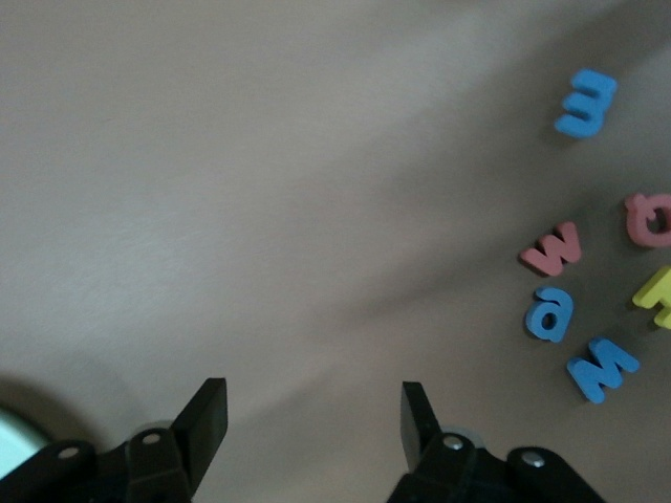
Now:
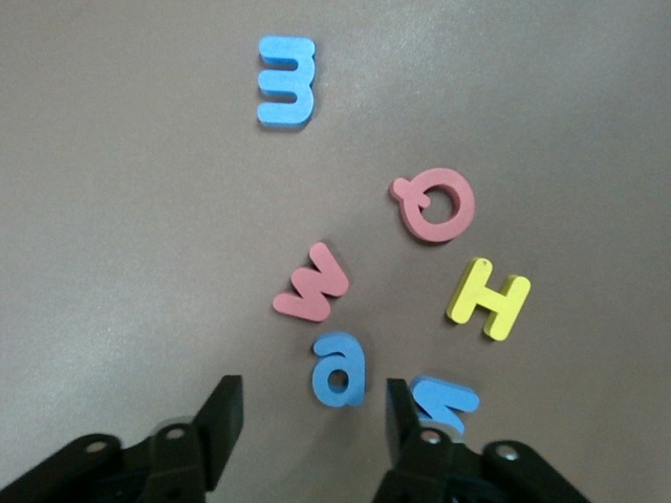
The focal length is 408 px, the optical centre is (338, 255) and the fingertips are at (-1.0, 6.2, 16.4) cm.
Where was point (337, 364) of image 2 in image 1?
[552, 309]
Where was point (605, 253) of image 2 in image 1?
out of view
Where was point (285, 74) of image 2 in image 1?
[588, 100]
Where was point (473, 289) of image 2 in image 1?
[662, 288]
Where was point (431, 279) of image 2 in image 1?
[632, 271]
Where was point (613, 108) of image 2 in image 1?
out of view
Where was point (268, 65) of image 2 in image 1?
[577, 90]
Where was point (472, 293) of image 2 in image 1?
[660, 290]
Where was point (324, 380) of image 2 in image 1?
[540, 317]
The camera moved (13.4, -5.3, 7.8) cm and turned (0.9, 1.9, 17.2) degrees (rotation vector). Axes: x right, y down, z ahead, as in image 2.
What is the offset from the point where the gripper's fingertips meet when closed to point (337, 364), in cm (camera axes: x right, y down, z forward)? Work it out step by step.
In image 1: (552, 309)
Lens distortion: small
Corrected for the turn = (552, 309) rotated by (-0.9, -1.9, -17.2) degrees = (543, 252)
Shift in x = 543 - 337 = 206 px
Pixels from centre = 543 - 338 = 205 px
Depth = (focal length × move right - pixels from centre × move ahead) / shift = (408 × 13.4 - 205 × 7.8) / 206 = (5467.2 - 1599) / 206 = 3868.2 / 206 = 18.8 cm
Right of the camera = (x - centre x) × depth / focal length = (337 - 338) × 18.8 / 408 = 0.0 cm
Down from the camera = (y - centre y) × depth / focal length = (364 - 255) × 18.8 / 408 = 5.0 cm
From the fingertips = (right, down, depth) - fingertips = (0.0, 5.0, 18.8) - (-1.0, 6.2, 16.4) = (1.0, -1.2, 2.4) cm
Is that point where the fingertips would close? no
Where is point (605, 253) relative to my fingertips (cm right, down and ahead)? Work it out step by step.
In image 1: out of view, so can't triangulate
Depth ≈ 19.5 cm
Right of the camera = (x - centre x) × depth / focal length = (605 - 338) × 19.5 / 408 = 12.8 cm
Down from the camera = (y - centre y) × depth / focal length = (253 - 255) × 19.5 / 408 = -0.1 cm
From the fingertips = (right, down, depth) - fingertips = (12.8, -0.1, 19.5) - (-1.0, 6.2, 16.4) = (13.8, -6.3, 3.1) cm
Is that point where the fingertips would close? no
